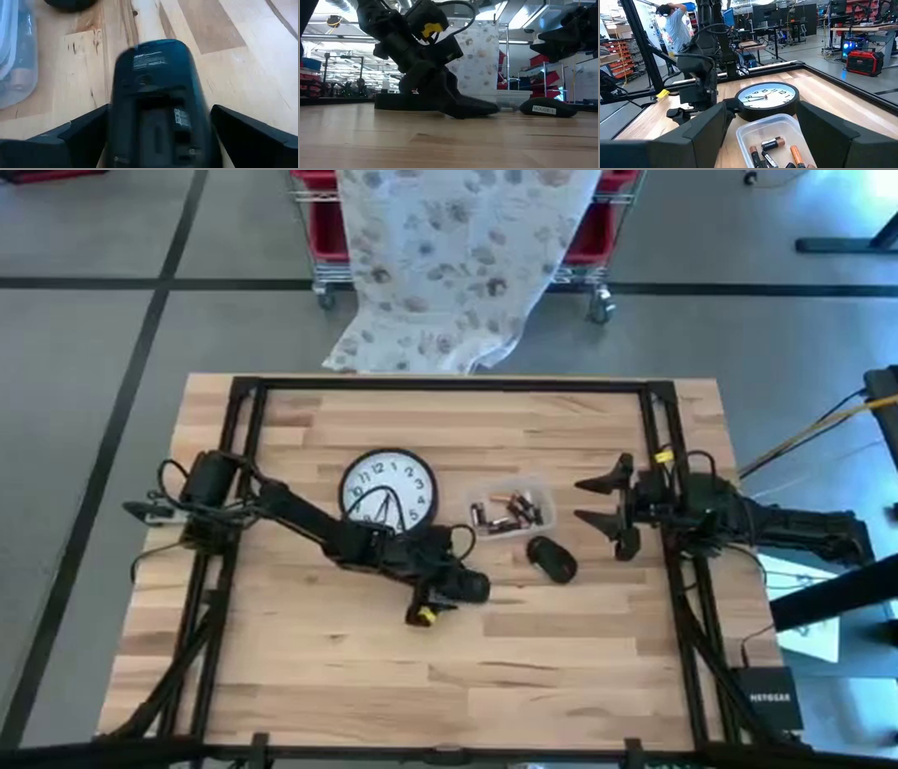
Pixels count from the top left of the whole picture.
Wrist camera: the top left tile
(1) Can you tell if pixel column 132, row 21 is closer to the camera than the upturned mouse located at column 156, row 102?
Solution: nope
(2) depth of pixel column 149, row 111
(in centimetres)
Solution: 8.2 centimetres
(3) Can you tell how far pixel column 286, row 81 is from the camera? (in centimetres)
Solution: 11.3 centimetres
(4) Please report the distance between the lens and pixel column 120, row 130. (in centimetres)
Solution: 7.7 centimetres
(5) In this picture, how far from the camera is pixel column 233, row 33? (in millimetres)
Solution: 137 millimetres
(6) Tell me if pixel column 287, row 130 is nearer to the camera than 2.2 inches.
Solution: nope
